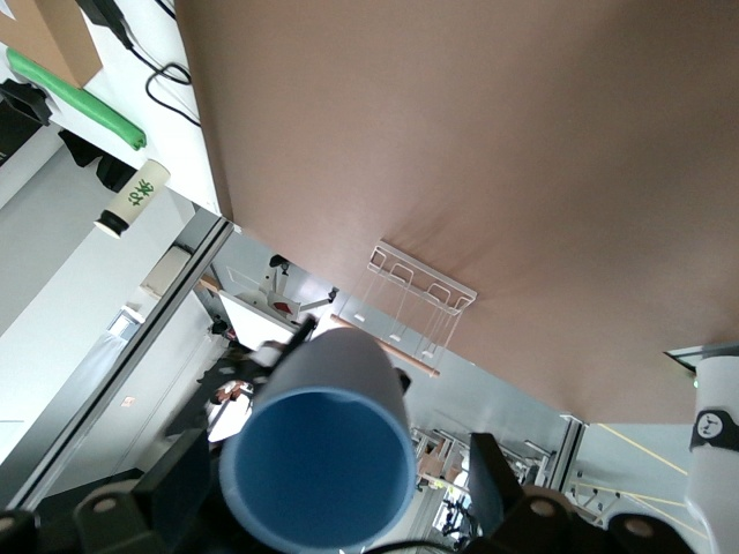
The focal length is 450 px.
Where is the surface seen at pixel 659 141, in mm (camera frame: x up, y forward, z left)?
(137, 441, -286)

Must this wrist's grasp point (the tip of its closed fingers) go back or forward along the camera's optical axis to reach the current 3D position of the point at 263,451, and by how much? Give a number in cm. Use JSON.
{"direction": "forward", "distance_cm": 6.0}

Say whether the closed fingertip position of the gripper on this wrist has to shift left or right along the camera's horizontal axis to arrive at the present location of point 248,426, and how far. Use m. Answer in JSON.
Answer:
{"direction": "left", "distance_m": 0.048}

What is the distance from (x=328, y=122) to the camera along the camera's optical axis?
66.7 centimetres

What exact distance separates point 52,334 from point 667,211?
2933mm

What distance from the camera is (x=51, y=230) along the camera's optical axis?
7.411 feet

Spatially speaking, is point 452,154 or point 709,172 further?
point 452,154

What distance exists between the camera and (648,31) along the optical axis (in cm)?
36.4

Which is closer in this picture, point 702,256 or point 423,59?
point 423,59

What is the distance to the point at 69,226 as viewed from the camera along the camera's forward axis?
2.306 metres

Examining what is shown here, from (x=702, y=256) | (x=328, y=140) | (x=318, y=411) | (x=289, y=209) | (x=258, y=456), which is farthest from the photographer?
(x=289, y=209)

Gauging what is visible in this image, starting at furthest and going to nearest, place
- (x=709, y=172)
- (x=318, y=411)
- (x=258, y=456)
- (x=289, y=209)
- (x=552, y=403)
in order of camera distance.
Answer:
(x=552, y=403), (x=289, y=209), (x=709, y=172), (x=318, y=411), (x=258, y=456)

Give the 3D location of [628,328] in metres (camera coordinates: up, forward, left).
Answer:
(-0.084, 0.754, -0.436)

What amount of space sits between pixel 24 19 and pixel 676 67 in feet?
2.865

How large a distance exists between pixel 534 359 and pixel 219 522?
3.169 ft

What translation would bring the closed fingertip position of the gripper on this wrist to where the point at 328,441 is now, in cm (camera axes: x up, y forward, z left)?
(-3.6, 9.7, 1.5)

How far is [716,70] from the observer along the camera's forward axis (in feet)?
1.199

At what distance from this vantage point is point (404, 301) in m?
1.089

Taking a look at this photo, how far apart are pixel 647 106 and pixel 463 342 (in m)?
0.845

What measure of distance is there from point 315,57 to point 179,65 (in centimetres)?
29.9

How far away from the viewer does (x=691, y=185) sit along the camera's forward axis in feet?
1.529

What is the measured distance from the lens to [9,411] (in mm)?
2456

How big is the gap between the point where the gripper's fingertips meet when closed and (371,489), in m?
0.078

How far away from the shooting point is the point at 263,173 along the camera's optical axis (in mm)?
911

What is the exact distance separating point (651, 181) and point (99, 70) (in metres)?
0.962

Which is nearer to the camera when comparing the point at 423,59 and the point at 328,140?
the point at 423,59

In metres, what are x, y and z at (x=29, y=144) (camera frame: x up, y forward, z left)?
(0.652, 2.152, 1.668)
